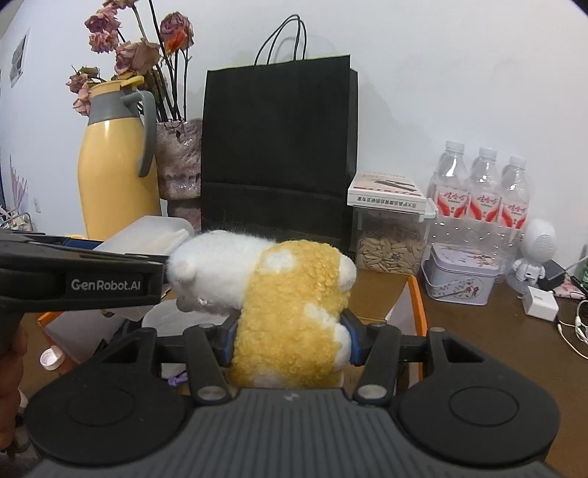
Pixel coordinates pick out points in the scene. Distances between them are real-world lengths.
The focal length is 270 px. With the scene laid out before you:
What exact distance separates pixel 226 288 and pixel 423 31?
0.503 meters

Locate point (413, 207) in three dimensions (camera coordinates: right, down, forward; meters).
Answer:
(0.144, -0.047, 0.303)

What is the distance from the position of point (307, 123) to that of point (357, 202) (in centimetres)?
13.7

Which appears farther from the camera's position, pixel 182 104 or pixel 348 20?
pixel 182 104

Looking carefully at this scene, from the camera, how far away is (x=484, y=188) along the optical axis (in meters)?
0.361

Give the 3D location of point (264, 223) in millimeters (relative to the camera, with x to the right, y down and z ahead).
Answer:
(-46, -36, 436)

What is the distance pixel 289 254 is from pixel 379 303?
205 mm

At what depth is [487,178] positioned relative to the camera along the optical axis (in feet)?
1.179

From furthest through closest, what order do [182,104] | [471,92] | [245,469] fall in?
[182,104] > [471,92] > [245,469]

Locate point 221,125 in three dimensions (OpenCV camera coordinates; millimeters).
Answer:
(-117, -195, 406)

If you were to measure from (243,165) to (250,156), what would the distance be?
0.060ft

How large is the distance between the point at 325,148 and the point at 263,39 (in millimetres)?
289

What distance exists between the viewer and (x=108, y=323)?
0.252 m

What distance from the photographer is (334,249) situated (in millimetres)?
142

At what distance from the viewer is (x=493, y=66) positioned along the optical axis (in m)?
0.301

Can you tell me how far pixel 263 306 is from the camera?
11.3 centimetres

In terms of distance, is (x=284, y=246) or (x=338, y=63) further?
(x=338, y=63)

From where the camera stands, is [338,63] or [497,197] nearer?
[338,63]

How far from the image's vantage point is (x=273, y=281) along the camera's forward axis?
0.124 meters

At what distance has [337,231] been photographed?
39.3 centimetres

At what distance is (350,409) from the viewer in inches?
1.97

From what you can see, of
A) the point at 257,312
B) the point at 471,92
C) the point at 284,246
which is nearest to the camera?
the point at 257,312

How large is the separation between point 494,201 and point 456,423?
440mm
